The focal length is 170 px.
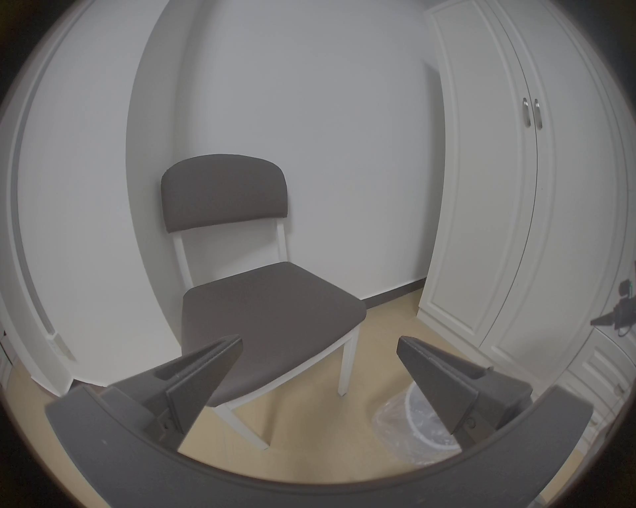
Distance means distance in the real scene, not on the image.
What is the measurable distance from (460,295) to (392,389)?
0.51 m

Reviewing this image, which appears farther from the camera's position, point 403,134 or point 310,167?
point 403,134

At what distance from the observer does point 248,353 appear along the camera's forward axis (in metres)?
0.25

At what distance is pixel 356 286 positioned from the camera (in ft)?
3.01

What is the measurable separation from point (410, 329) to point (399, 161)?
89.4 cm

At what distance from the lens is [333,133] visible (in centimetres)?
58.9

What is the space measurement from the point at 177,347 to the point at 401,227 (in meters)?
1.09

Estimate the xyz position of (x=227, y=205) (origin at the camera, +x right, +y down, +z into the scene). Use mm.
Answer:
(-260, -141, 448)

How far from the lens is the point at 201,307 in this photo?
353mm

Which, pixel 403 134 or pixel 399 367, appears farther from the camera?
pixel 403 134

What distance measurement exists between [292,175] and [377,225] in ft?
1.56

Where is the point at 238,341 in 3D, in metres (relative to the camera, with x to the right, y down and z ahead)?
(-0.047, 0.052, 0.090)

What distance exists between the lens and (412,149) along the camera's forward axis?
29.54 inches

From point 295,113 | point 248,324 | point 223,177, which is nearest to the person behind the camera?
point 248,324

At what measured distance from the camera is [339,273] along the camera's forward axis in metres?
0.84

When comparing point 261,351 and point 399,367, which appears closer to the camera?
point 261,351

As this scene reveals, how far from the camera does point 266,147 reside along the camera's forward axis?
524mm

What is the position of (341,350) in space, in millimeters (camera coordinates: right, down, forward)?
(110, 453, 735)

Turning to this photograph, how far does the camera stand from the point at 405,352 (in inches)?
3.10

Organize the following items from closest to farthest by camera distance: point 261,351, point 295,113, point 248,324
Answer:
point 261,351 → point 248,324 → point 295,113

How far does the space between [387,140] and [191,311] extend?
98.6 centimetres

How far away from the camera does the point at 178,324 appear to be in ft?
1.22

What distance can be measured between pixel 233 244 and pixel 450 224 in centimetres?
91.0
